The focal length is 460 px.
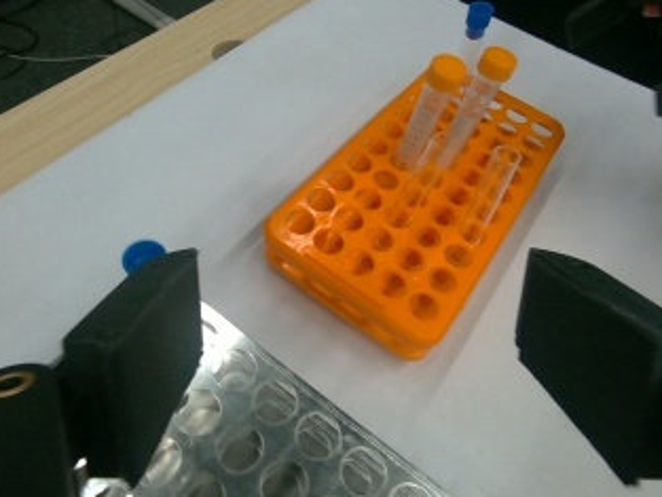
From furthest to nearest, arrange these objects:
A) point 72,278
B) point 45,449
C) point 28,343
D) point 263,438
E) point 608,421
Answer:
point 72,278 → point 28,343 → point 263,438 → point 608,421 → point 45,449

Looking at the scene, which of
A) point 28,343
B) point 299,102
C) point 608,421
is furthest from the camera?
point 299,102

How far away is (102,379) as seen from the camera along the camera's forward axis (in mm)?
61

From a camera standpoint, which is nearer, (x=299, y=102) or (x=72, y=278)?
(x=72, y=278)

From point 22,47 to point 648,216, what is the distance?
1691mm

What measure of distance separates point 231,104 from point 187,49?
12.0 centimetres

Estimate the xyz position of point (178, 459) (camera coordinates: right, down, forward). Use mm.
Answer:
(-61, 84, 181)

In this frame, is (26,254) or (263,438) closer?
(263,438)

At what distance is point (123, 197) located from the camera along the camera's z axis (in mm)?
333

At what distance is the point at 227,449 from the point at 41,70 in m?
1.56

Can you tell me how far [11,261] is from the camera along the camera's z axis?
0.29 metres

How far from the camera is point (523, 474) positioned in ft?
0.88

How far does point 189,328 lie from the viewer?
8.7 centimetres

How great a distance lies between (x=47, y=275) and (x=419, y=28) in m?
0.44

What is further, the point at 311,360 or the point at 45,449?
the point at 311,360

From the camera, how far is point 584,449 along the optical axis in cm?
28.3

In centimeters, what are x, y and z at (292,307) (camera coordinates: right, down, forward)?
(-2.5, 3.9, 30.5)

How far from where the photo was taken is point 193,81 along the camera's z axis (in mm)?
411

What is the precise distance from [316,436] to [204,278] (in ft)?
0.49

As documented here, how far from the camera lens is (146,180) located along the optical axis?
1.129 ft

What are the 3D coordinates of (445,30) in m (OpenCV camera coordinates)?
(0.126, -0.241, 0.508)

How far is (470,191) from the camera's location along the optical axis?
320 mm

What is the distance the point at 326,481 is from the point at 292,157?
0.26 metres
